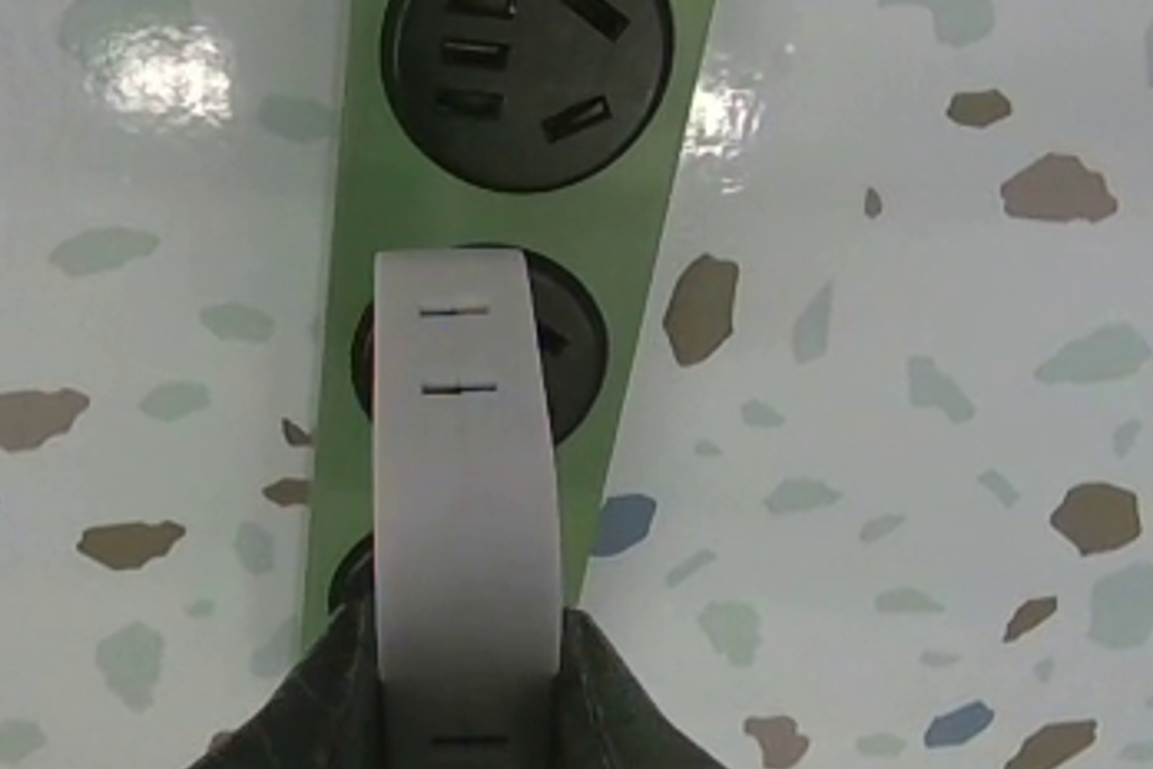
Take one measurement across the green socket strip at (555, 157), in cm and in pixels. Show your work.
True size ≈ 4.5 cm
Opposite edges: (342, 110), (672, 183)
Apparent size = √((672 - 342)² + (183 - 110)²) = 338 px
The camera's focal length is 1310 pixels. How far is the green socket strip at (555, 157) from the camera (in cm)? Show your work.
Distance = focal length × true size / apparent size = 1310 × 4.5 / 338 = 17.4 cm
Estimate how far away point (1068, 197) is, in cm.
21.5
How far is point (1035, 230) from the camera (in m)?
0.22
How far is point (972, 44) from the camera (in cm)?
19.9
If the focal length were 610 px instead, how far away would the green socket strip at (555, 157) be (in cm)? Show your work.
Distance = focal length × true size / apparent size = 610 × 4.5 / 338 = 8.1 cm
